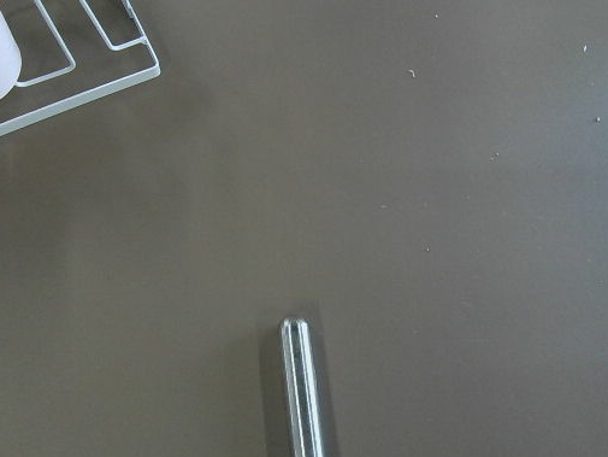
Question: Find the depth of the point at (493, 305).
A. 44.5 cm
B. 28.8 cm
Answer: A. 44.5 cm

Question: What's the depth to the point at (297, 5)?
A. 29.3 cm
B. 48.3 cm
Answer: B. 48.3 cm

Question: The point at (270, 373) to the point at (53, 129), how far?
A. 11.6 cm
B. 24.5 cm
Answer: B. 24.5 cm

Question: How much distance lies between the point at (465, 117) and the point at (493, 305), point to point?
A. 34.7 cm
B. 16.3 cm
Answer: B. 16.3 cm

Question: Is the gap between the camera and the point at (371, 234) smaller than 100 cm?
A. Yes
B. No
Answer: A. Yes

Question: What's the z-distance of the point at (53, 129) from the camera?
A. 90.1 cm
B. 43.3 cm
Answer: B. 43.3 cm

